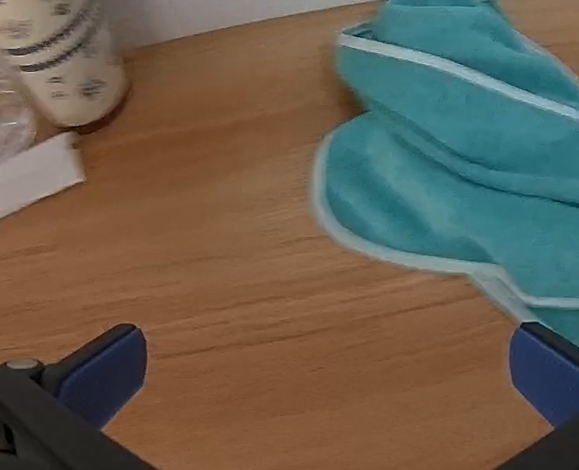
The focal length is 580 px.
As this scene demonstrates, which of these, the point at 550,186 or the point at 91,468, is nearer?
the point at 91,468

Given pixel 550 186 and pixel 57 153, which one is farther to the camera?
pixel 57 153

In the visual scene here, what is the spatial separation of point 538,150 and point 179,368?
9.63 inches

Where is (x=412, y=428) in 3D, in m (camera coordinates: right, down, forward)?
(0.065, 0.106, 0.295)

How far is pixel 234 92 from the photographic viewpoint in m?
0.402

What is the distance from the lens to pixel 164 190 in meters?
0.377

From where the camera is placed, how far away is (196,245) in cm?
35.7

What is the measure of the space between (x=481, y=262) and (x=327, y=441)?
0.132 m

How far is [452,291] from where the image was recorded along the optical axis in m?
0.323

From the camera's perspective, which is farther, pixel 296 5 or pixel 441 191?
pixel 296 5

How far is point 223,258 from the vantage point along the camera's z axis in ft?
1.150

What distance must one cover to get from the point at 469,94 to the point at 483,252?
0.091m

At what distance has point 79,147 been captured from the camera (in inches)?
15.83

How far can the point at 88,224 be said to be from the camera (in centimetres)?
37.4

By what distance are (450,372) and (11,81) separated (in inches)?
13.60

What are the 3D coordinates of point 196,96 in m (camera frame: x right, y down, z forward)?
(-0.068, -0.099, 0.406)

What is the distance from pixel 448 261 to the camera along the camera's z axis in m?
0.326

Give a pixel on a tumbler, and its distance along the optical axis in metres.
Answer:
[35,7], 0.287 metres
